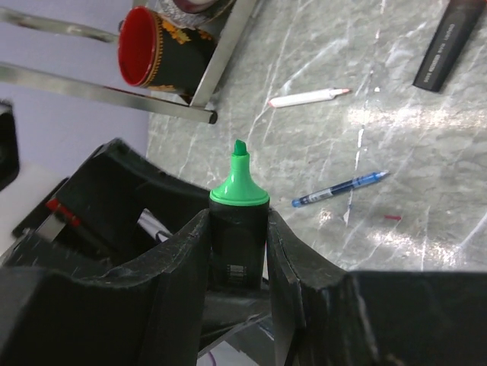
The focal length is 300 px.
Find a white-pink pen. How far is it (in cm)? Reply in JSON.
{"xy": [325, 94], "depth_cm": 34.2}
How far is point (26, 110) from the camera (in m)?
0.542
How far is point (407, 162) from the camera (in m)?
0.285
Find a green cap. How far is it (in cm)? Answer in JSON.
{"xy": [239, 191], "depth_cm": 13.1}
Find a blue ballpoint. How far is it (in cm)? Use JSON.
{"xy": [373, 178], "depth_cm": 30.2}
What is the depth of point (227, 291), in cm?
15.1
